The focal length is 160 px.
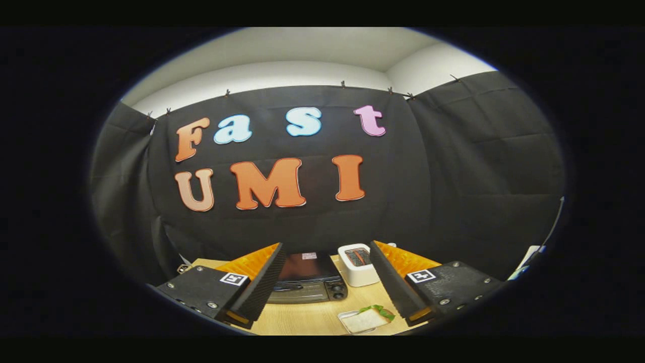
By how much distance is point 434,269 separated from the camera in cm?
7.1

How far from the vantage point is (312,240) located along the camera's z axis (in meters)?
0.85

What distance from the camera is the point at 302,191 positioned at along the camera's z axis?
32.95 inches

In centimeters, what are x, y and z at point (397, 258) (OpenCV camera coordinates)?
(5.2, 6.0, 10.5)

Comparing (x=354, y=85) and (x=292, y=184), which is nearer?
(x=292, y=184)

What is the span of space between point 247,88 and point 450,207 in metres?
1.90

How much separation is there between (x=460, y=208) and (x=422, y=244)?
39.1cm

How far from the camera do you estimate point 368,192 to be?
893mm

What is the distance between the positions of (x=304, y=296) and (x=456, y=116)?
49.24 inches

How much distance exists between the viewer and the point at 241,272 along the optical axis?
0.274 ft

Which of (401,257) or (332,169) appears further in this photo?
(332,169)

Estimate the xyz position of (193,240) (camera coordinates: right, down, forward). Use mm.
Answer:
(-854, 384, 732)

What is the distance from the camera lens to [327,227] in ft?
2.83

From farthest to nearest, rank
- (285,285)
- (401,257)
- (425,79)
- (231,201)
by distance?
(425,79), (231,201), (285,285), (401,257)

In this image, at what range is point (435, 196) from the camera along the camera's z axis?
878mm

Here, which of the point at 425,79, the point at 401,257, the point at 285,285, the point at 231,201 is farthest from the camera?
the point at 425,79

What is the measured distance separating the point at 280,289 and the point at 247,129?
847 millimetres

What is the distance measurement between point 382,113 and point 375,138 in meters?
0.23

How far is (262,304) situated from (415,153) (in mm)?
1109

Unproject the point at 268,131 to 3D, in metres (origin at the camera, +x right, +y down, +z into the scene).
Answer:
(-0.312, -0.342, 0.787)

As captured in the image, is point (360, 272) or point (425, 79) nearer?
point (360, 272)

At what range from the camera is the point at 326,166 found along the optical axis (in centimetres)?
85.4

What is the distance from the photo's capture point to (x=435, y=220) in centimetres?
86.2
